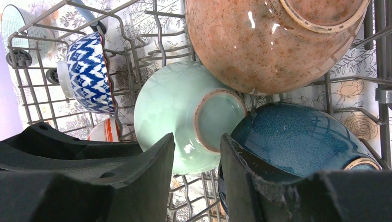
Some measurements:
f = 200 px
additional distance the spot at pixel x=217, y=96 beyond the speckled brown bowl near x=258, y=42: 5.0 cm
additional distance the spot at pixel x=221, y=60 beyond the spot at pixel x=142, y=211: 6.6 cm
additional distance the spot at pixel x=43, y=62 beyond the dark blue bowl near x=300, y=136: 31.9 cm
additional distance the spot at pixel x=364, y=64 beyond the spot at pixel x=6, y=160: 4.5 cm
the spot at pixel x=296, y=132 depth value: 13.1 cm
